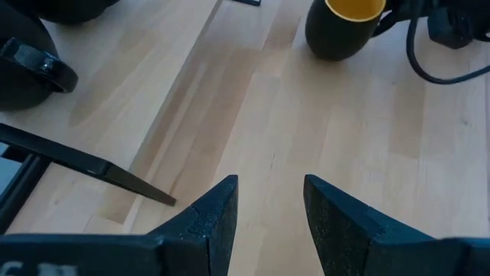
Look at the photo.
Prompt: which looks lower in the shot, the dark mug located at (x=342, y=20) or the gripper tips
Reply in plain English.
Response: The gripper tips are lower in the shot.

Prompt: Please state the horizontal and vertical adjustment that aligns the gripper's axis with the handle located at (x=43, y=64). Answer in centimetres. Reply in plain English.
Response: Aligning the claw with the handle located at (x=43, y=64) in gripper coordinates takes 16.7 cm to the left and 4.6 cm up.

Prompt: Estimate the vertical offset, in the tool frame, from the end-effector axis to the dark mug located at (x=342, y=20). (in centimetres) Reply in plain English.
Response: For the arm to point straight at the dark mug located at (x=342, y=20), its up/down shift in the gripper's own frame is 9.5 cm up.

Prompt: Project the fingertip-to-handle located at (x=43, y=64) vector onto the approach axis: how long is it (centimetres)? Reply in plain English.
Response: The gripper's remaining advance to be level with the handle located at (x=43, y=64) is 10.0 cm.

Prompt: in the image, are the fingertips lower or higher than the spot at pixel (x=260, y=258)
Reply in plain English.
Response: The fingertips are higher in the image.

